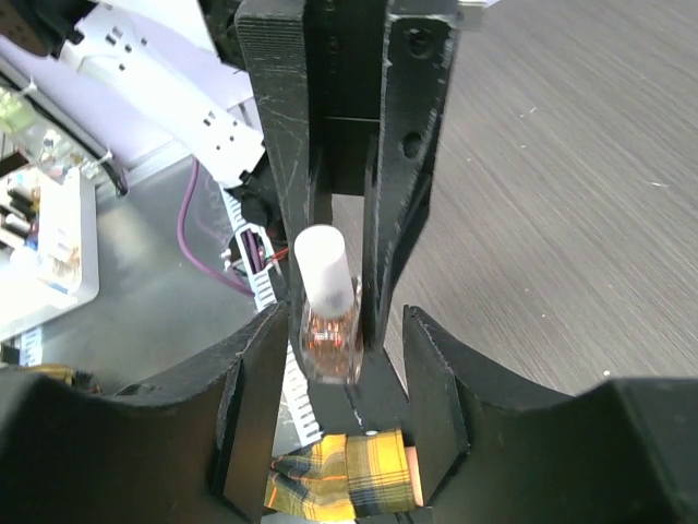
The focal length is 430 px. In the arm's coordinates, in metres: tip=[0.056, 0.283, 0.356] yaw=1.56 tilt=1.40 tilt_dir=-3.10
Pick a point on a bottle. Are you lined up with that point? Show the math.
Bottle: at (331, 330)
Spot straight below the gripper: (342, 313)
Error right in the picture: about -0.004 m
Error up in the picture: about -0.006 m
Picture right, in the arm's axes = (cos(yaw), sin(yaw)) = (cos(1.56), sin(1.56)) = (0.011, 1.000)
Picture up, in the arm's axes = (-sin(yaw), cos(yaw)) = (-1.000, 0.011)
Move = error right * picture right + error up * picture up = -0.004 * (0.011, 1.000) + (-0.006) * (-1.000, 0.011) = (0.006, -0.004) m
Goal = tip + move = (0.056, 0.283) + (0.006, -0.004) = (0.062, 0.279) m
Distance to move = sqrt(0.006^2 + (-0.004)^2) = 0.007 m
Lined up (within 0.02 m)? 0.007 < 0.02, so yes
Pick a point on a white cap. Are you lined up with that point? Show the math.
White cap: at (319, 246)
Spot straight below the gripper: (342, 313)
Error right in the picture: about 0.002 m
Error up in the picture: about 0.008 m
Picture right, in the arm's axes = (cos(yaw), sin(yaw)) = (cos(1.56), sin(1.56)) = (0.011, 1.000)
Picture up, in the arm's axes = (-sin(yaw), cos(yaw)) = (-1.000, 0.011)
Move = error right * picture right + error up * picture up = 0.002 * (0.011, 1.000) + 0.008 * (-1.000, 0.011) = (-0.008, 0.002) m
Goal = tip + move = (0.056, 0.283) + (-0.008, 0.002) = (0.048, 0.285) m
Distance to move = sqrt((-0.008)^2 + 0.002^2) = 0.008 m
Lined up (within 0.02 m)? 0.008 < 0.02, so yes
